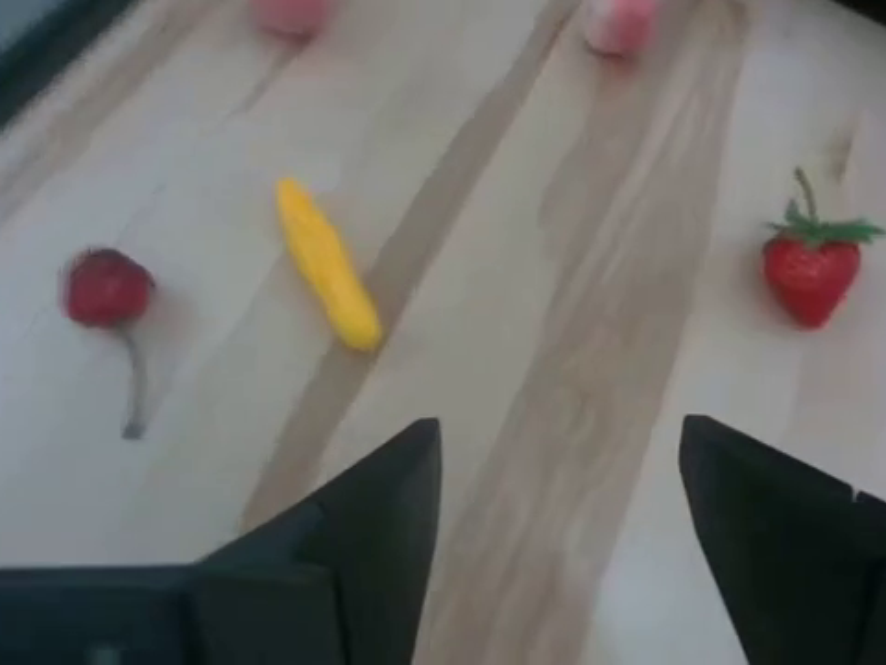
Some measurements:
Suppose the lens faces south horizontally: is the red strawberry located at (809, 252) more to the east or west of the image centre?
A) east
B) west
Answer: B
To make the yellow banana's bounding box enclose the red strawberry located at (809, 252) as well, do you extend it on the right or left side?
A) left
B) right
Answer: B
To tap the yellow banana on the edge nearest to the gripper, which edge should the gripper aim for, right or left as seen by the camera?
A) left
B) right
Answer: B
